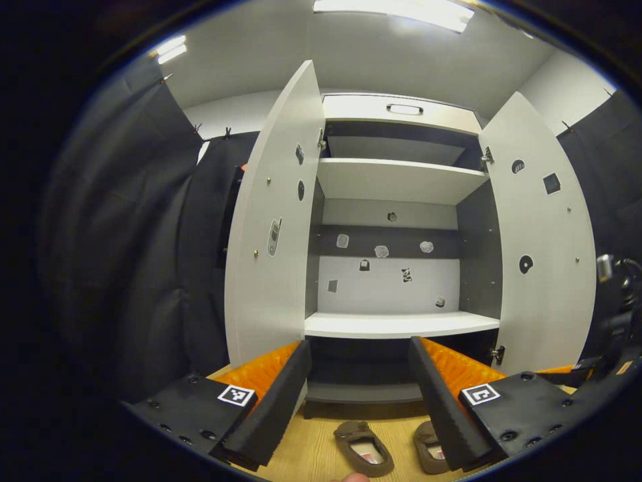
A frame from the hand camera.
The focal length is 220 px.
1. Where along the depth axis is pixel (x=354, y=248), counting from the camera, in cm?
72 centimetres.
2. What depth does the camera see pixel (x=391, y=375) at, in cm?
47 centimetres.
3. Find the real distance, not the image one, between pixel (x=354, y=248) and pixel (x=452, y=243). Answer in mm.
362 millimetres.
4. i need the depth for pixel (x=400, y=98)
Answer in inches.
21 inches.
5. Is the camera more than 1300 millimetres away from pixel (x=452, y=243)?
Nope.
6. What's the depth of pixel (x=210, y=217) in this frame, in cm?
102 centimetres.
